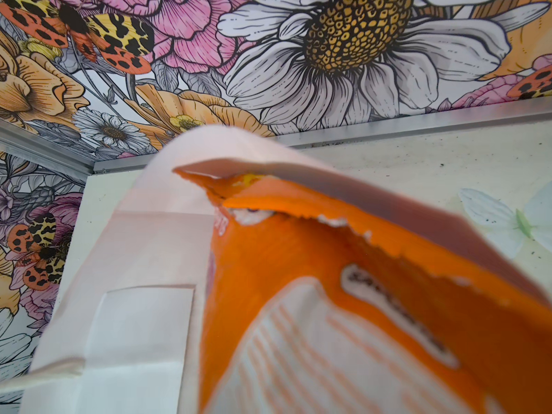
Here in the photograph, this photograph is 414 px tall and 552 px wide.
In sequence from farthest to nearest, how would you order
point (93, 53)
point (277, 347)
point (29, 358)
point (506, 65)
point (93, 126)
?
point (29, 358) → point (93, 126) → point (93, 53) → point (506, 65) → point (277, 347)

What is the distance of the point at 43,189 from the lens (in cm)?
52.7

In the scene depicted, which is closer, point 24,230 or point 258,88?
point 258,88

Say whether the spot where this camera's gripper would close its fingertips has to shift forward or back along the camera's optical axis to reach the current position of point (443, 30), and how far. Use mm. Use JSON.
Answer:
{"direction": "forward", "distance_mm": 136}

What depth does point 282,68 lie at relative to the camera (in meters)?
0.285

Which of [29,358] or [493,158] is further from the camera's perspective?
[29,358]

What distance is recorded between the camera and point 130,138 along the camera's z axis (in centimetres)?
47.6

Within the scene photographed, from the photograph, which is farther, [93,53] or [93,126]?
[93,126]

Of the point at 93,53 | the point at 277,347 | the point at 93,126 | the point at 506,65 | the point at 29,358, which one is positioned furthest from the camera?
the point at 29,358

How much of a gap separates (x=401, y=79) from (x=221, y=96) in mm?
236

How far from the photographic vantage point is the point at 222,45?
10.49 inches

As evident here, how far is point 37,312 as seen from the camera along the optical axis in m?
0.500

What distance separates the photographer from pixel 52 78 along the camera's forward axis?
341 millimetres

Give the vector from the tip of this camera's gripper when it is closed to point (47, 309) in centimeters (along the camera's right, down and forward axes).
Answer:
(-50.3, 15.5, 42.5)

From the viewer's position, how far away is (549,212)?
0.239 metres

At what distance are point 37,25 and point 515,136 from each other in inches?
21.62

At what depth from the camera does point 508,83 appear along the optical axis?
274mm

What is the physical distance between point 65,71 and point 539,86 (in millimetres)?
596

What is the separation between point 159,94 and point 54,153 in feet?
1.183

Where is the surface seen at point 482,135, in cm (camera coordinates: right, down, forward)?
(25.6, -8.2, 28.3)

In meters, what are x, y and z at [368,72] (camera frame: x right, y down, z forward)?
(0.110, -0.148, 0.279)

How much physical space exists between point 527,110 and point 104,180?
0.732 metres

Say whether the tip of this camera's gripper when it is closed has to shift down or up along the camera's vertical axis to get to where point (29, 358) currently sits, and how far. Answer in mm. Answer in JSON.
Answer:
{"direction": "down", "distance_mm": 239}

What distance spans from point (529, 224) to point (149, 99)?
0.506 m

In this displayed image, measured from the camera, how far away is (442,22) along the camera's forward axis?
22.0 centimetres

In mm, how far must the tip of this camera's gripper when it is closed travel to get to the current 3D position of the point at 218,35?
284

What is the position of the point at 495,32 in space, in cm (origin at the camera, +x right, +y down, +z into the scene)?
(21.0, -15.5, 22.3)
